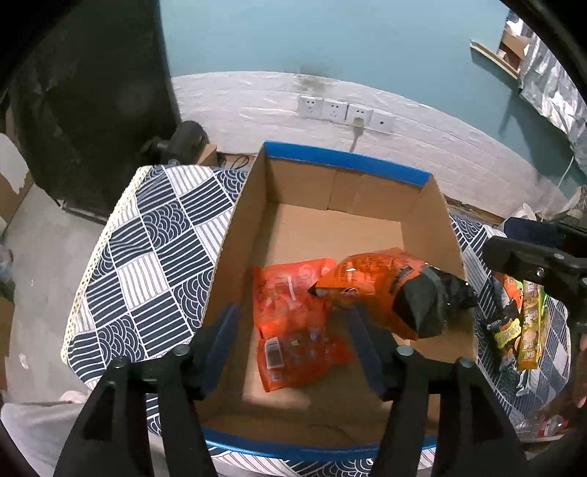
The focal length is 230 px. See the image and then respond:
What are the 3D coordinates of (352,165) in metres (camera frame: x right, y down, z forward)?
(0.070, -0.097, 0.244)

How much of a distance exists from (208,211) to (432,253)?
0.315 metres

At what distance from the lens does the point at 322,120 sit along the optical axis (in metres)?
0.688

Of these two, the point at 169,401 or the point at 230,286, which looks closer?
the point at 169,401

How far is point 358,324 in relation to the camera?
0.310 ft

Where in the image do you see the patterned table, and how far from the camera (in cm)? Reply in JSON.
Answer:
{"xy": [161, 250], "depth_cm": 28.7}

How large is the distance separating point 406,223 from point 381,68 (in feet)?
1.766

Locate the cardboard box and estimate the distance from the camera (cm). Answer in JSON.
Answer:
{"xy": [235, 235], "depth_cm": 21.1}

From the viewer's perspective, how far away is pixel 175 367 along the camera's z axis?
6.2 cm

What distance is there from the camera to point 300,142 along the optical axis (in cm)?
78.7

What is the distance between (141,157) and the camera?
617mm

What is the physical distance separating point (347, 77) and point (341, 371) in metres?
0.741

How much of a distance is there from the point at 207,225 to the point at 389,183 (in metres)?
0.257

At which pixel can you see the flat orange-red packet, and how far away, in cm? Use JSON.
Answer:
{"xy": [295, 335], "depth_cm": 22.2}

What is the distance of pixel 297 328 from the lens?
0.226 meters

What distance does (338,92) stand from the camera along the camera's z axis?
1.913ft

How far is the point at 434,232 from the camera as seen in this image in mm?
234

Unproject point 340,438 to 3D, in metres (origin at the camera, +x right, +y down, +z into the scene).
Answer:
(0.050, 0.196, 0.167)

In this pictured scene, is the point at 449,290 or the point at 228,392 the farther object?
the point at 228,392

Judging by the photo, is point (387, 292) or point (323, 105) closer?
point (387, 292)
